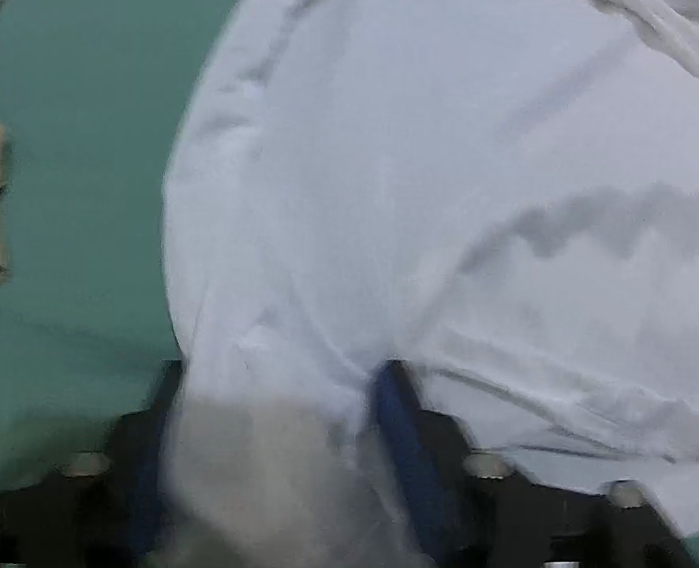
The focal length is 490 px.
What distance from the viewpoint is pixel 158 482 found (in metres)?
0.082

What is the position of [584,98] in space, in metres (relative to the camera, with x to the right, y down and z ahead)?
(0.091, -0.067, 0.159)

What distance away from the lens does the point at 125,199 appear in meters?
0.129

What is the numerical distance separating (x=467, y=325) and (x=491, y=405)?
0.079 feet

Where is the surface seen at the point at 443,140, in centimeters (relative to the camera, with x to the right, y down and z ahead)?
(2.8, -4.1, 13.7)

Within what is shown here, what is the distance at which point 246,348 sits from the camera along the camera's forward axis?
113 millimetres

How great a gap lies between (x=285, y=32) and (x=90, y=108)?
0.069 meters

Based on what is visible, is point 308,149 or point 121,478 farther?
point 308,149

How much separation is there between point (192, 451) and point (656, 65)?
0.795ft

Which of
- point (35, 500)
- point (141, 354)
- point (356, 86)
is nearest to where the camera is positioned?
point (35, 500)

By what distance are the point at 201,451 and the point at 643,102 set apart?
20.4 centimetres

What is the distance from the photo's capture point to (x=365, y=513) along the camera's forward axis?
111 mm

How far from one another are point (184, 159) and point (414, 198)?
0.064 metres

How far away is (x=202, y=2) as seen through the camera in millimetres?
154

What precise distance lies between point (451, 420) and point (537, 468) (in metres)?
0.052

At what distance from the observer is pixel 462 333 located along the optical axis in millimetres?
124

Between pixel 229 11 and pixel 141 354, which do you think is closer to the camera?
pixel 141 354

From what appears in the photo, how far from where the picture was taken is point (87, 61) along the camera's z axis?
0.455ft

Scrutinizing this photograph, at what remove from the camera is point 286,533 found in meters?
0.104

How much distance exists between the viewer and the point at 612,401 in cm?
12.9

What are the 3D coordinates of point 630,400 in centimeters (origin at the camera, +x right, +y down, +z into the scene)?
(8.7, 3.7, 13.0)

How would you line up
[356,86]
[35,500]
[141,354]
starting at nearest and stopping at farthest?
[35,500], [141,354], [356,86]
